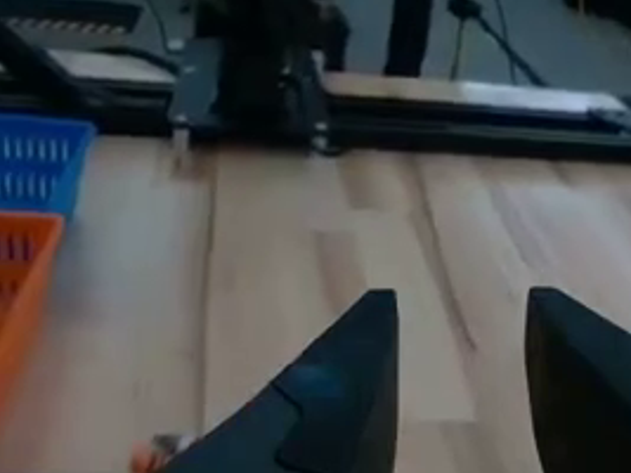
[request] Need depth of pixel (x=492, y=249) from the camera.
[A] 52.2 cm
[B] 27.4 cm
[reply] A
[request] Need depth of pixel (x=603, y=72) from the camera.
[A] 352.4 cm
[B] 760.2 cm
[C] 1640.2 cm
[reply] A
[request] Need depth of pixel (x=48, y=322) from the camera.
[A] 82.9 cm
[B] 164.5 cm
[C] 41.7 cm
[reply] C
